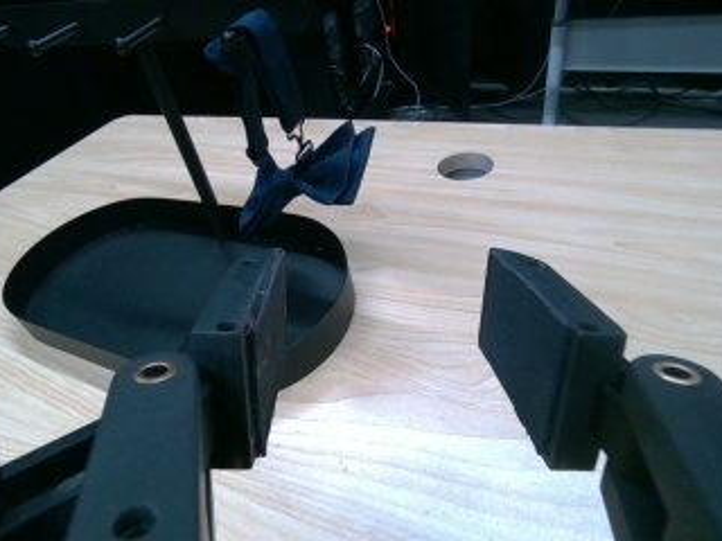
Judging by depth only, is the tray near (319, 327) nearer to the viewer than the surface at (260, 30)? No.
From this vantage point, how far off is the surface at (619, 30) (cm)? 138.2cm.
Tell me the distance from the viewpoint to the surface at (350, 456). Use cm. 25.3cm.
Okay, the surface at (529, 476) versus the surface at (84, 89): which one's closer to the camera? The surface at (529, 476).
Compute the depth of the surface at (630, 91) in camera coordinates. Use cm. 183.6cm.
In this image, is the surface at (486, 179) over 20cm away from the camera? Yes.
